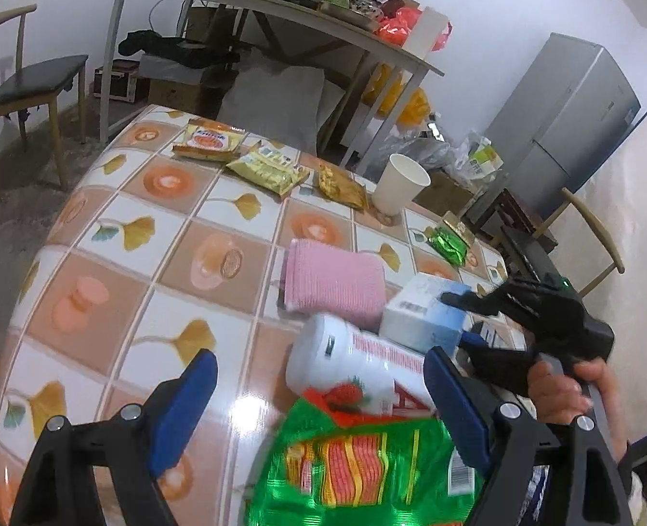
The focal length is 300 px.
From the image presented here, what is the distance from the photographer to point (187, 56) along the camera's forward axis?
81.5 centimetres

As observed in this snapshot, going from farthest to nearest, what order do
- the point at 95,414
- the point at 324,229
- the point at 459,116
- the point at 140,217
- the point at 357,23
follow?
the point at 459,116
the point at 357,23
the point at 324,229
the point at 140,217
the point at 95,414

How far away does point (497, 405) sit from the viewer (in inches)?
2.94

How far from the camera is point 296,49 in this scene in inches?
55.84

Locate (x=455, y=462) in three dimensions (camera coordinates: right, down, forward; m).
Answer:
(0.112, 0.165, 0.188)

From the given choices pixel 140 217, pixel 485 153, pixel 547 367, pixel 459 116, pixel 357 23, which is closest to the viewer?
pixel 547 367

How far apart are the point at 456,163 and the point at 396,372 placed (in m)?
1.526

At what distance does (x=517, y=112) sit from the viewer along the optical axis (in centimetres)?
151.3

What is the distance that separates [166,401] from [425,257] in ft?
1.391

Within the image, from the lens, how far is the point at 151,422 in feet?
0.216

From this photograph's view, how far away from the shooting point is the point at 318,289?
0.888ft

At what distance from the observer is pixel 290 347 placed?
25.1 cm

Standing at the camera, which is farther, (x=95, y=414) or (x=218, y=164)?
(x=218, y=164)

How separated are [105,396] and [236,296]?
14.9 cm

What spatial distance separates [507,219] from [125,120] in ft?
6.348

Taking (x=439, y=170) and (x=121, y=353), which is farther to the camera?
(x=439, y=170)

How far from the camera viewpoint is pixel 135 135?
355mm

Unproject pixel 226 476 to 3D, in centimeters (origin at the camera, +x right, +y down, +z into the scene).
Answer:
(-6.7, 14.7, 15.8)

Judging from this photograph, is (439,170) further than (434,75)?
No

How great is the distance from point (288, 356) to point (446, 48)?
86.98 inches

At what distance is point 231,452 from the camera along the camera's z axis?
0.171 meters

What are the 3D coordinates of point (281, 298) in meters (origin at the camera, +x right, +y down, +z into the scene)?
(-0.040, 0.034, 0.282)

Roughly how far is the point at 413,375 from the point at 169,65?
1.240 meters
